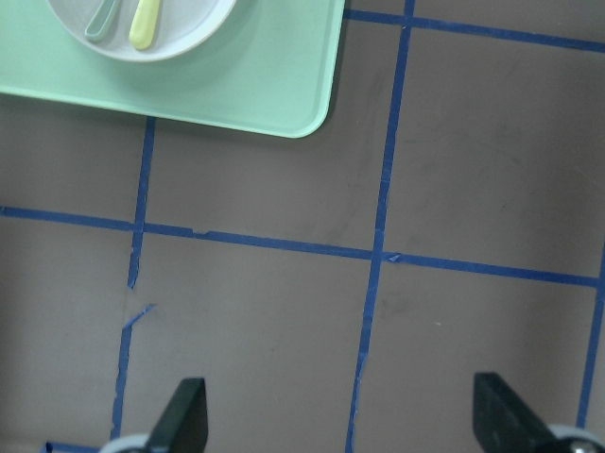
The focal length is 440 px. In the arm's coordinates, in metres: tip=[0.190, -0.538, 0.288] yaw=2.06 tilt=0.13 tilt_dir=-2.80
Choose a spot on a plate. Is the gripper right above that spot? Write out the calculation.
Plate: at (187, 23)
Where the gripper would land: (313, 292)
Offset right in the picture ~ -0.119 m
Offset up in the picture ~ 0.272 m
Picture right, in the arm's axes = (cos(yaw), sin(yaw)) = (cos(2.06), sin(2.06)) = (-0.470, 0.883)
Picture up, in the arm's axes = (-sin(yaw), cos(yaw)) = (-0.883, -0.470)
Move = offset right * picture right + offset up * picture up = -0.119 * (-0.470, 0.883) + 0.272 * (-0.883, -0.470) = (-0.184, -0.233) m
Target = tip + move = (0.190, -0.538) + (-0.184, -0.233) = (0.006, -0.771) m
Distance to move = sqrt((-0.184)**2 + (-0.233)**2) = 0.297 m
Lined up (within 0.02 m)? 0.297 >= 0.02, so no
